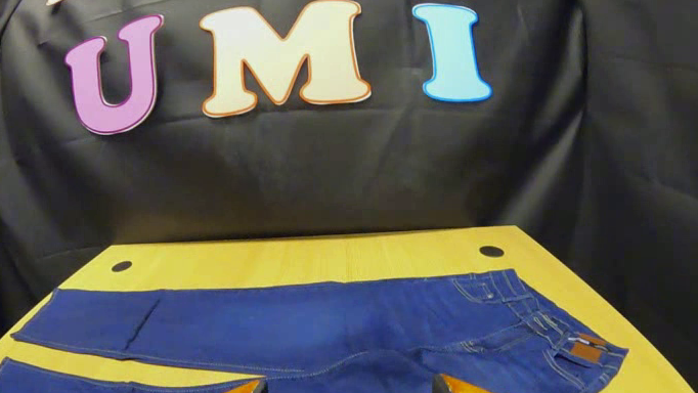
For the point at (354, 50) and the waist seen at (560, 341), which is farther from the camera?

The point at (354, 50)

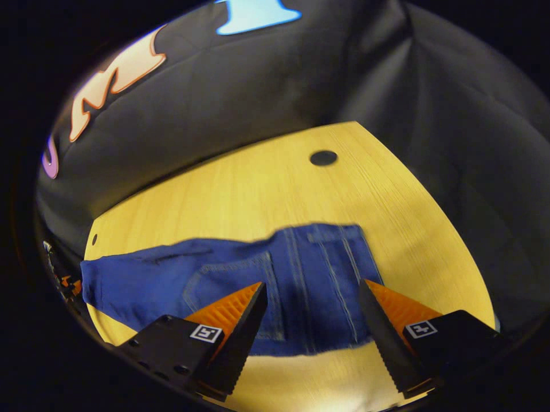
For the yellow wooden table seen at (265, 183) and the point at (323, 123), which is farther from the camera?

The point at (323, 123)

